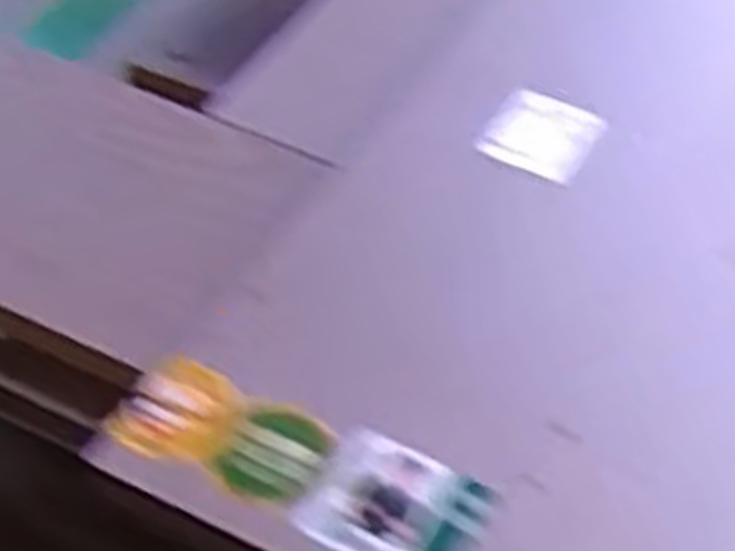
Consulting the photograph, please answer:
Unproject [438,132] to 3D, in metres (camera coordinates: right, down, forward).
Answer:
(0.036, -0.074, 0.785)

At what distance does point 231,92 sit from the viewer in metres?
0.852

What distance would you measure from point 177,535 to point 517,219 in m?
0.224

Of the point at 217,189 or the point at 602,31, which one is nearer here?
the point at 217,189

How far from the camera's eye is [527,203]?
2.439 ft

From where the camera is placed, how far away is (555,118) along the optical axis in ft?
2.641

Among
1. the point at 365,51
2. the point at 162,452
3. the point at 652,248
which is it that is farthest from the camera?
the point at 365,51

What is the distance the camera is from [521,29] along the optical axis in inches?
33.80

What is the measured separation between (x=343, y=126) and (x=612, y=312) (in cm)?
18.6

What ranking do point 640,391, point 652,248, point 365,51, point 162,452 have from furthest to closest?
point 365,51
point 652,248
point 640,391
point 162,452

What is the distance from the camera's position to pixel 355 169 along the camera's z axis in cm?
76.0

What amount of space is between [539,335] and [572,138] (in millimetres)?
156

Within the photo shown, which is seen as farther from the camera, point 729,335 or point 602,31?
point 602,31

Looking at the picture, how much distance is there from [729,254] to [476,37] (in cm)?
21.3

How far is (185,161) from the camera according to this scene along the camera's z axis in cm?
77.4

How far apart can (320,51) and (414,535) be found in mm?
370

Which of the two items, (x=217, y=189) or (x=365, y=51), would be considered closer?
(x=217, y=189)

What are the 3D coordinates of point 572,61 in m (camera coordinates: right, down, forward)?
(0.111, -0.116, 0.836)

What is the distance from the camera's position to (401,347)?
658mm

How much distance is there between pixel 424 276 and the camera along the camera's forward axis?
2.268ft

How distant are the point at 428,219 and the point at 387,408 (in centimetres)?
13.0

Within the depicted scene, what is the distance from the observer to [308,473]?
0.599m

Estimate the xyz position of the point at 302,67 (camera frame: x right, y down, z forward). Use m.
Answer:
(-0.037, -0.117, 0.852)
